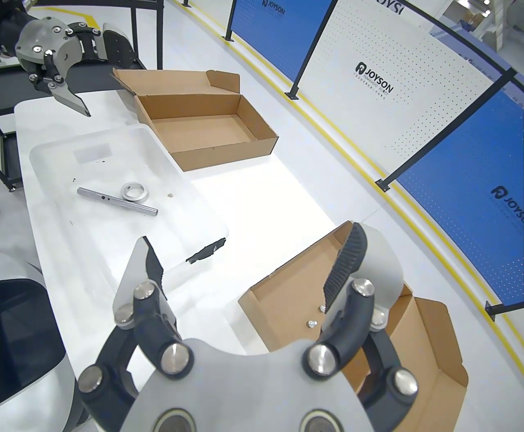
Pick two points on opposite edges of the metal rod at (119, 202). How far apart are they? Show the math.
Physical size: about 15.0 cm
Edge pixels: (77, 190), (157, 213)
Apparent size = sqrt((157 - 77)^2 + (213 - 190)^2) = 83 px
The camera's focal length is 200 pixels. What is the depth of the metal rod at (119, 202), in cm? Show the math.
Distance = focal length * physical size / apparent size = 200 * 15.0 / 83 = 36.1 cm
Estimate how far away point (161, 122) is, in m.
0.545
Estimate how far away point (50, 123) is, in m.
0.432
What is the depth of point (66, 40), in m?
0.233
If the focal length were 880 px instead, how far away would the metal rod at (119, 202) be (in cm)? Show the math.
Distance = focal length * physical size / apparent size = 880 * 15.0 / 83 = 159.0 cm
